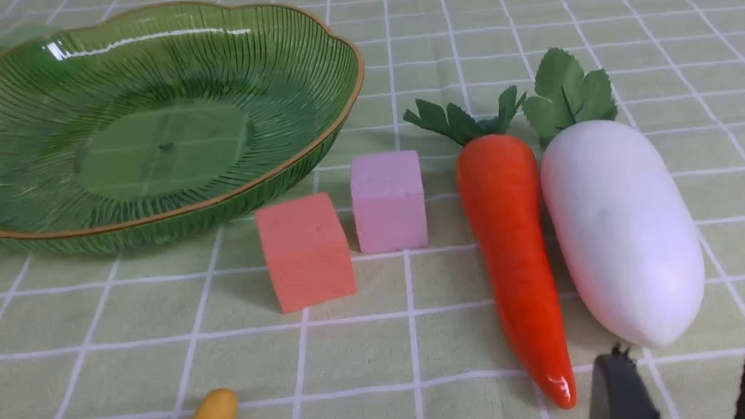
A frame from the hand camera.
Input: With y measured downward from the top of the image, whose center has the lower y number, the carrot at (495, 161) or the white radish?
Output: The carrot.
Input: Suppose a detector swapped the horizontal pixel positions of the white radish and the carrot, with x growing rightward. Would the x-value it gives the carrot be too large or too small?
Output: Too large.
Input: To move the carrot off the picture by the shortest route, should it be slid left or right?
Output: Right.
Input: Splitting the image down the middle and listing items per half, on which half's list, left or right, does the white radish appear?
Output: Right.
